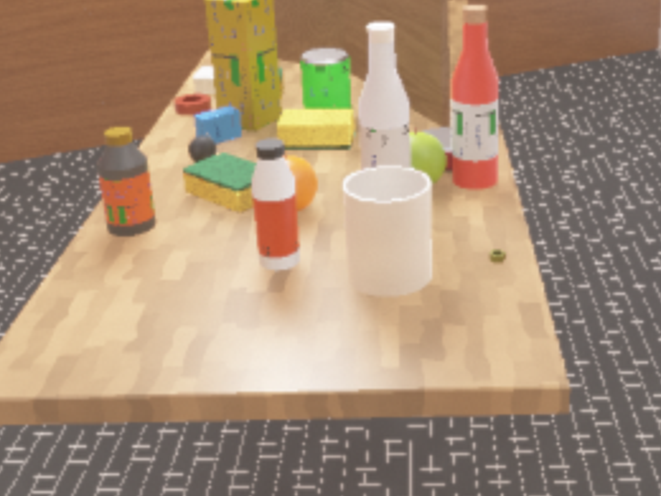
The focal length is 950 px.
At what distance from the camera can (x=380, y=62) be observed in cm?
107.1

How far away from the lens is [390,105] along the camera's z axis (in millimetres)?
1082

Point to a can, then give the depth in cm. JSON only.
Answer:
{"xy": [326, 80], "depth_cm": 139.0}

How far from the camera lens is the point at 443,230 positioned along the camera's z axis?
111.0cm

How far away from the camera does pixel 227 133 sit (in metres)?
1.408

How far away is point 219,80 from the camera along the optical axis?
143.5cm

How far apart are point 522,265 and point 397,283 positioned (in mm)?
147

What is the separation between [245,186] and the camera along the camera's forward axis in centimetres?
117.6

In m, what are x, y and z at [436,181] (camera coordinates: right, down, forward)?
(0.136, -0.086, 1.204)

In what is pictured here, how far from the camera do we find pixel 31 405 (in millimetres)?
875

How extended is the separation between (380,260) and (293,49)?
887 mm

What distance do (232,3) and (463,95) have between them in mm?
407

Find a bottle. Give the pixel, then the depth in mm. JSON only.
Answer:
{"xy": [382, 105], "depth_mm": 1082}

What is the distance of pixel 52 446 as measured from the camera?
225.6 cm

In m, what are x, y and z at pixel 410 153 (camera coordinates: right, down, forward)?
(0.101, -0.119, 1.175)

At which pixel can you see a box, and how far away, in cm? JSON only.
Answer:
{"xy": [245, 54], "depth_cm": 138.8}
